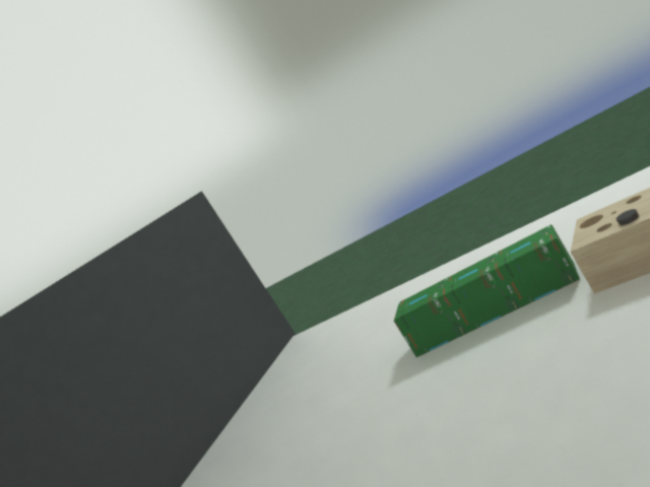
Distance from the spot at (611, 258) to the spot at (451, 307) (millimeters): 194 mm
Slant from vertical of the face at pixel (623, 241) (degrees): 0 degrees
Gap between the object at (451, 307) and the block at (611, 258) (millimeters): 19 mm
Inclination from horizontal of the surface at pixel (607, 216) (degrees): 2 degrees
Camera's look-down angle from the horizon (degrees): 8 degrees
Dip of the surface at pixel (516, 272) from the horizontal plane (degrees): 90 degrees
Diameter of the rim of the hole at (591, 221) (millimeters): 28 mm
